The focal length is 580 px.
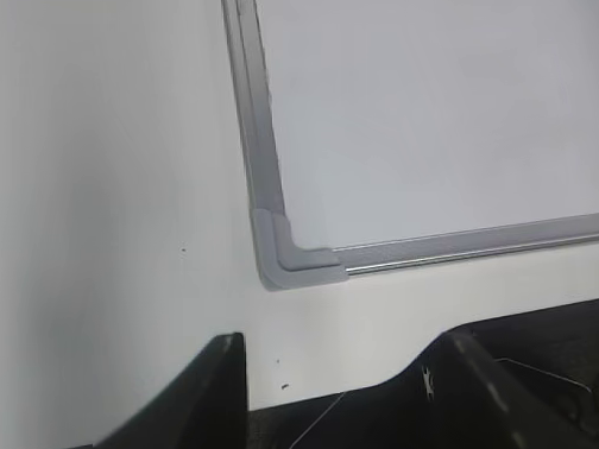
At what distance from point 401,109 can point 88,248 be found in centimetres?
20.6

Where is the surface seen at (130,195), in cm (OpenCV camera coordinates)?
(-9.9, -1.7, 34.7)

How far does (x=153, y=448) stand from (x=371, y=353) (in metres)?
0.280

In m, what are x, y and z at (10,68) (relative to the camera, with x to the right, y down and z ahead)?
(-0.169, -0.092, 0.352)

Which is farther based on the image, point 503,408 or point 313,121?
point 313,121

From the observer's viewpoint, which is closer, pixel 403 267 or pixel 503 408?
pixel 503 408

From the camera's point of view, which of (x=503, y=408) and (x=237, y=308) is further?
(x=237, y=308)

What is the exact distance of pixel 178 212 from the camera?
0.348 m

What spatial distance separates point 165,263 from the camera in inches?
13.50

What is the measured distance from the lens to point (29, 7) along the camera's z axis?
35.8 cm

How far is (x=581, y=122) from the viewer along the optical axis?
37.8 cm

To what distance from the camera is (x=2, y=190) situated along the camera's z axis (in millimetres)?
341

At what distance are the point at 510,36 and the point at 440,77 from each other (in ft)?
0.189

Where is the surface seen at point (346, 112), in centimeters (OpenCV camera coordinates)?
(2.9, -7.0, 36.5)

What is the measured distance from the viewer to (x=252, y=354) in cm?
34.0

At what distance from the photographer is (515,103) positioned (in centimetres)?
37.6

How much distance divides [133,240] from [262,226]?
74 mm

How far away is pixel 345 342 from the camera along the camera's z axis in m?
0.347

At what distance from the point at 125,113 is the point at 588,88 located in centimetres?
29.8

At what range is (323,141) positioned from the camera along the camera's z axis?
360 mm

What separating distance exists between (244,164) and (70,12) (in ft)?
0.455
